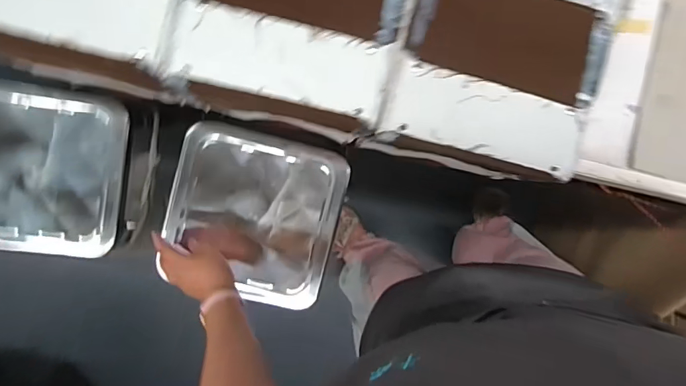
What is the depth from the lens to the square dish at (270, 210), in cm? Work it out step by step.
Opposite edges: (169, 197), (333, 240)
Physical size across the line of sight ≈ 29.6 cm
Apparent size = √((333 - 169)² + (240 - 197)²) = 170 px
Focal length ≈ 440 px
Distance = focal length × physical size / apparent size = 440 × 29.6 / 170 = 76.6 cm
